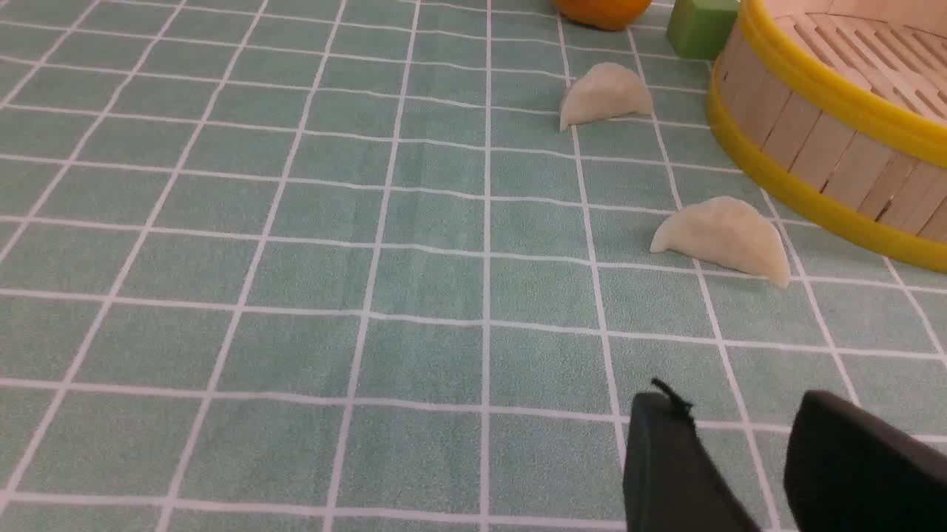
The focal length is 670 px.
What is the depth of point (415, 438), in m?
0.22
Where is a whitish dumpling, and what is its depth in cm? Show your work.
Location: (715, 231)
Edge pixels: (668, 218), (783, 249)
Span in the image = √((783 - 668)² + (249 - 218)²) = 119 px
Physical span ≈ 5.1 cm
Depth = focal length × physical span / span in the image = 670 × 5.1 / 119 = 28.7 cm
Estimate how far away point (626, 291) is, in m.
0.28
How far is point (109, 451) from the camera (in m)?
0.21
